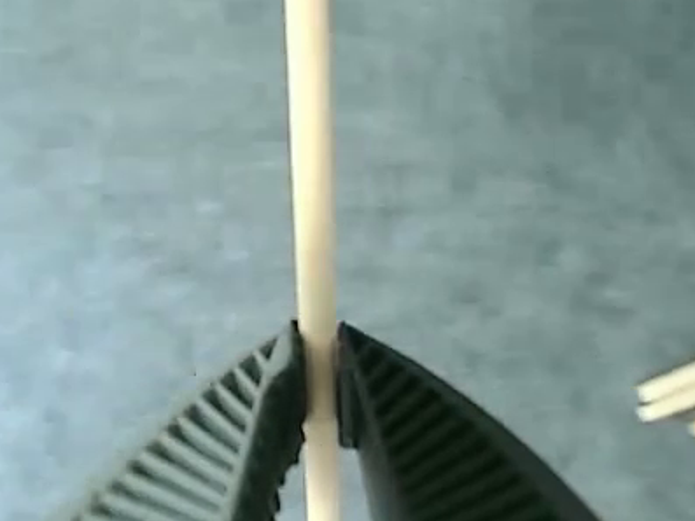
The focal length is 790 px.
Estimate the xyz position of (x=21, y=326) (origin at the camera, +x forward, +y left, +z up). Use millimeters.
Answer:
(257, 103, -21)

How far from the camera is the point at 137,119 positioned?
0.24 metres

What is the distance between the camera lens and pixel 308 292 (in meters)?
0.13

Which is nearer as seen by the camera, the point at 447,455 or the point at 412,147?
the point at 447,455

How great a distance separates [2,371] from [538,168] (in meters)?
0.18

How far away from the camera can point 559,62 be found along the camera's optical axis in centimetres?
21.3

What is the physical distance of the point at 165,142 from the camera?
23.8cm

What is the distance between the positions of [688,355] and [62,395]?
19.1 cm

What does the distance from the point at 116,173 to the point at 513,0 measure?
12.7cm

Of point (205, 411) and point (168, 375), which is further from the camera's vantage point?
point (168, 375)

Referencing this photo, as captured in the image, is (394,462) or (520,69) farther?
(520,69)

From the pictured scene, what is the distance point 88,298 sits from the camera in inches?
9.87

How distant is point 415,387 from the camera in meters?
0.12

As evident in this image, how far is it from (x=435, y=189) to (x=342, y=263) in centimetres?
3.5

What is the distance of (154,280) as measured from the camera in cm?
24.6

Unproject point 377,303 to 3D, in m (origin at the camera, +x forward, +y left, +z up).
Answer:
(0.232, -0.009, -0.013)

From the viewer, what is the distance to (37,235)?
251 mm

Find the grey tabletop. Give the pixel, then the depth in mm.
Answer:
(44, 93), 243 mm
